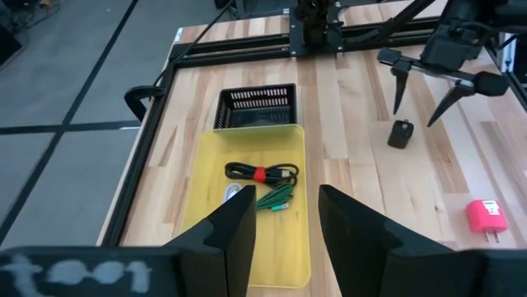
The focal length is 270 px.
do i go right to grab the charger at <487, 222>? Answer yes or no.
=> yes
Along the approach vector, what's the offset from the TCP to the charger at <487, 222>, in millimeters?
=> 208 millimeters
